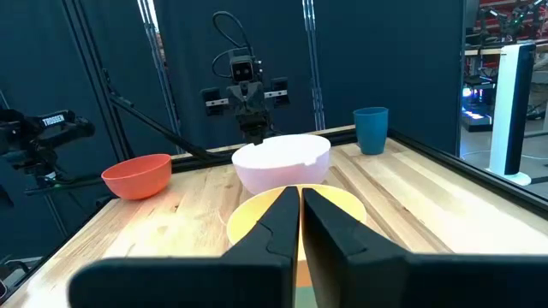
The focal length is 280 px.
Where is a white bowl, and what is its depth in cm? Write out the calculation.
Pixel: (301, 165)
Edges: (236, 170), (328, 155)
Span in pixels = sqrt((328 - 236)^2 + (170 - 155)^2) = 93 px
Real span: about 15.9 cm
Distance from the camera = focal length * real span / span in pixels = 280 * 15.9 / 93 = 47.9 cm
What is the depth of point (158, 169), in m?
0.61
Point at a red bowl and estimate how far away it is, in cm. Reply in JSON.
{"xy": [135, 179], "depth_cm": 57.9}
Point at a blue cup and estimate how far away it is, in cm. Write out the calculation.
Pixel: (370, 116)
Edges: (371, 108), (371, 154)
Span in pixels = 154 - 108 = 46 px
Real span: about 11.3 cm
Distance from the camera = focal length * real span / span in pixels = 280 * 11.3 / 46 = 68.8 cm
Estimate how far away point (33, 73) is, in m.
1.47
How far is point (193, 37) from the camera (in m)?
1.57
